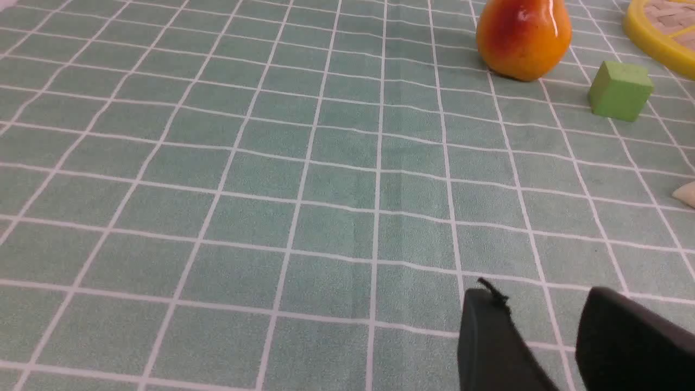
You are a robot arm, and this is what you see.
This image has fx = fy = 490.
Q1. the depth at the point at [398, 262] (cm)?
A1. 27.1cm

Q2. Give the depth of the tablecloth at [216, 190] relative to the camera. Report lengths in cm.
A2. 29.3cm

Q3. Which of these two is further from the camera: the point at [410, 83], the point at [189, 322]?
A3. the point at [410, 83]

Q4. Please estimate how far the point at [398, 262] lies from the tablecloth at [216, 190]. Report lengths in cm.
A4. 11.6cm

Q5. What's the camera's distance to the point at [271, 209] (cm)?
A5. 28.7cm

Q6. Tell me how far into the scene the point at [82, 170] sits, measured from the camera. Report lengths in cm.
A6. 29.0cm

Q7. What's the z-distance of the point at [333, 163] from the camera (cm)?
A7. 32.6cm

